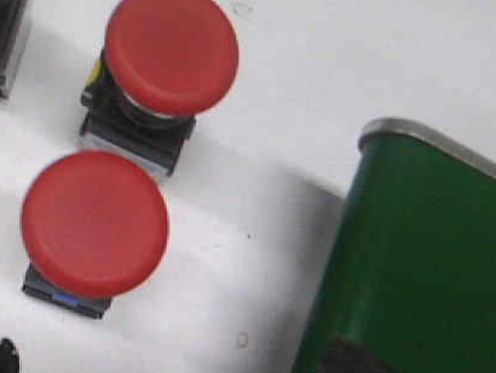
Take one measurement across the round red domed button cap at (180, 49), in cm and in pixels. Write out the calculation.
True size ≈ 3.7 cm
Edge pixels: (105, 49), (237, 49)
Apparent size = 237 - 105 = 132 px
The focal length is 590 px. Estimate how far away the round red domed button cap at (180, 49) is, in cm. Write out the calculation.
Depth = focal length · true size / apparent size = 590 · 3.7 / 132 = 16.5 cm
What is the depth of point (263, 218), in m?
0.24
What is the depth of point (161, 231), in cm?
15.6
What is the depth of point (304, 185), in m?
0.25
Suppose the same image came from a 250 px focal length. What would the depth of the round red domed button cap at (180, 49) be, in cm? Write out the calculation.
Depth = focal length · true size / apparent size = 250 · 3.7 / 132 = 7.0 cm
